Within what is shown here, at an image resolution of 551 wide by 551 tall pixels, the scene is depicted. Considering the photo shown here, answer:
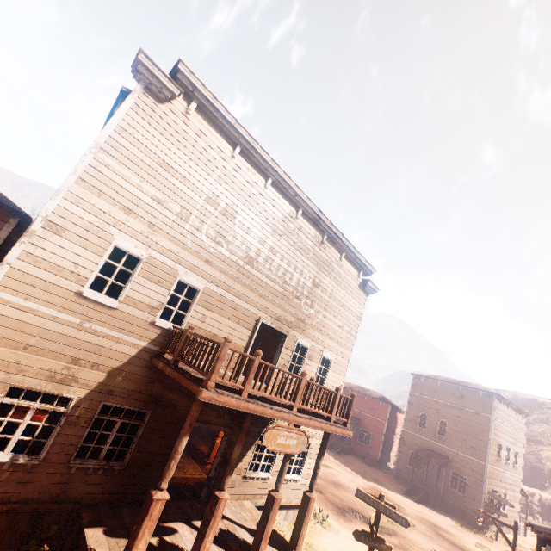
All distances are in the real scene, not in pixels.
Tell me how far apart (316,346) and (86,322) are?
9251 mm

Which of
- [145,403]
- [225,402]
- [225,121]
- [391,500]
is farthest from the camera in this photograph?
[391,500]

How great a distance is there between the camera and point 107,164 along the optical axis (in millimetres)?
7293

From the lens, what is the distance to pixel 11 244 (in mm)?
10398

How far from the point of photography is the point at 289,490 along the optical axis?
11898 mm

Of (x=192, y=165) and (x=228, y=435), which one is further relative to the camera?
(x=228, y=435)

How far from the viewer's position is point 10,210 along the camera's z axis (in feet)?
26.3

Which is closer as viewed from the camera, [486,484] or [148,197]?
[148,197]

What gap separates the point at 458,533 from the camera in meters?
20.0

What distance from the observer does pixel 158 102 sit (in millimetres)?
8164

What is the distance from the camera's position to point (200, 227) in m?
9.05

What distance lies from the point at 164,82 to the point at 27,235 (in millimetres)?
5551

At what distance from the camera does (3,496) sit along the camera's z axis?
6043 mm

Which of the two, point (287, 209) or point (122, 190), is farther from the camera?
point (287, 209)

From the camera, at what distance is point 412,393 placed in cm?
3156

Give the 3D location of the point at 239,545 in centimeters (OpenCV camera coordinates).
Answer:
(-101, 763, 779)

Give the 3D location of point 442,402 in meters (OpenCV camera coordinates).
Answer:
(17.51, 13.28, 28.81)

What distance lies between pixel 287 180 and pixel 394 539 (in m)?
19.4

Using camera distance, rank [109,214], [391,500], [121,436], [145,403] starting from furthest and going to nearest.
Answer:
[391,500] > [121,436] > [145,403] > [109,214]

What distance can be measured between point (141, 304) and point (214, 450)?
8.17 meters

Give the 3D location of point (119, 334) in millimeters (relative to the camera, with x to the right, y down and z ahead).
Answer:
(-4256, 1606, 7504)

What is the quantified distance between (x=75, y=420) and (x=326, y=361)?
39.1 ft

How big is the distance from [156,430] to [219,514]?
9.83 feet
